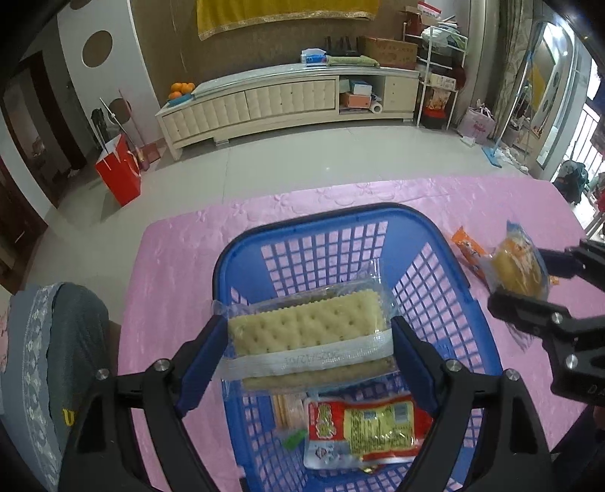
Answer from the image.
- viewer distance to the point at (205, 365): 7.7 centimeters
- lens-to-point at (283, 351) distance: 10.2 centimeters
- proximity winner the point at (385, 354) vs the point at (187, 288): The point at (385, 354)
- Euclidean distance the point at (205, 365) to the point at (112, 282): 117.1 centimeters
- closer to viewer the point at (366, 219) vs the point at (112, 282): The point at (366, 219)
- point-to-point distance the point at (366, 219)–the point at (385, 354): 11.7 centimeters
